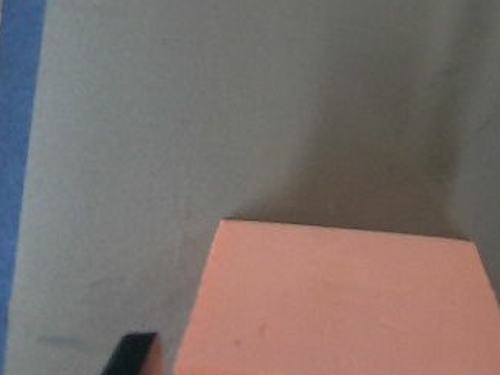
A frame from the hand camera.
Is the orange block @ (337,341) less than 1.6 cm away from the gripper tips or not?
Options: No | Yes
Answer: No
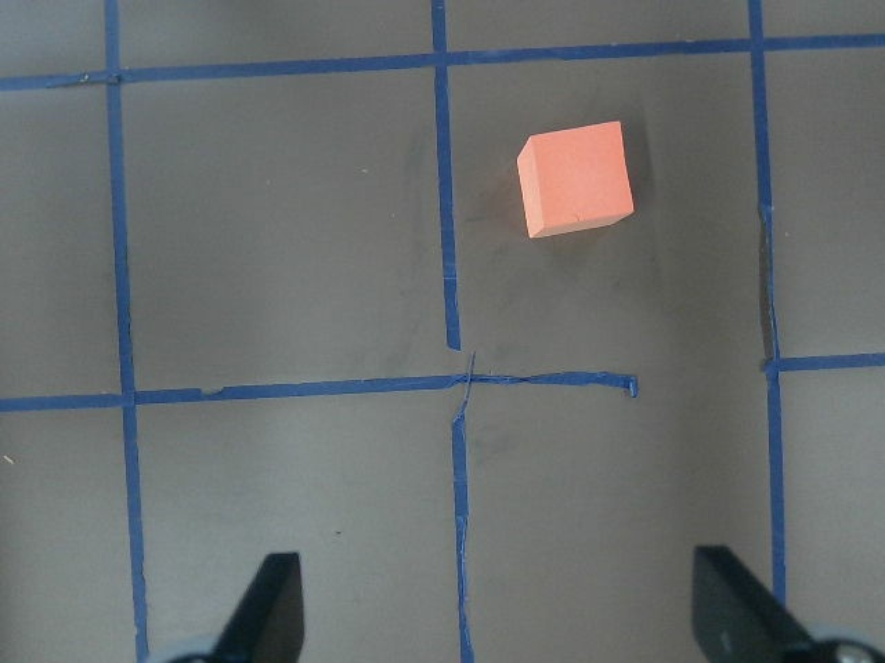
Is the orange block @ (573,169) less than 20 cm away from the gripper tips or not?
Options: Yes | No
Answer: No
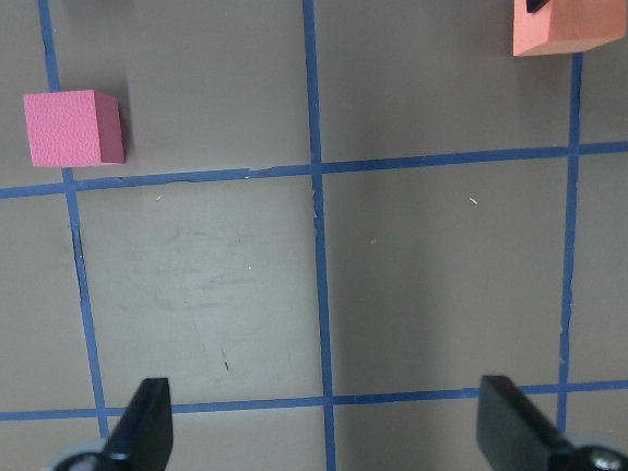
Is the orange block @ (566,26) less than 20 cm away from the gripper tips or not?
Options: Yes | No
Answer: No
